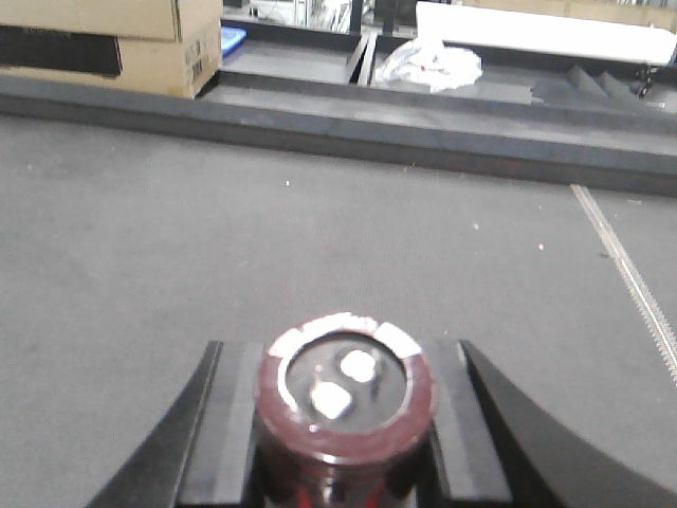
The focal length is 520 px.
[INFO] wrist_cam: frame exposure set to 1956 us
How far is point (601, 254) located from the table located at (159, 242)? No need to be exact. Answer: ~0.61 meters
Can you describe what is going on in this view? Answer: A dark red, round object with a dark end and two bright spots sits between the gripper's fingers, in front of a mostly bare grey surface. A dark rail runs across the far edge of the surface. Beyond it are brown cardboard, a crumpled white item and some other clutter.
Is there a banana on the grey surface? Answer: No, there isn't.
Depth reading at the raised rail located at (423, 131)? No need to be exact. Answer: ~0.88 meters
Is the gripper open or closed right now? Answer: Closed around an object.
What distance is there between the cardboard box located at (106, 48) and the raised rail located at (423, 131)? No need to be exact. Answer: ~0.56 meters
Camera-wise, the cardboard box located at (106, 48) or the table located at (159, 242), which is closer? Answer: The table
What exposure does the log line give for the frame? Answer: The log gives a frame exposure of 1956 us.
